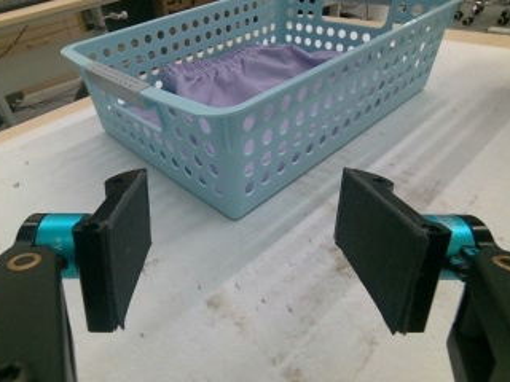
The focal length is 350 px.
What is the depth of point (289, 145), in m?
0.225
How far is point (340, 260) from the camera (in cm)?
19.7
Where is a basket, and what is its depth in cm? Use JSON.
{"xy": [290, 150], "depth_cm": 22.9}
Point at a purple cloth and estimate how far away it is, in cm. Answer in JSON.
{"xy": [251, 72], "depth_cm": 35.7}
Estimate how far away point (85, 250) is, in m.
0.076
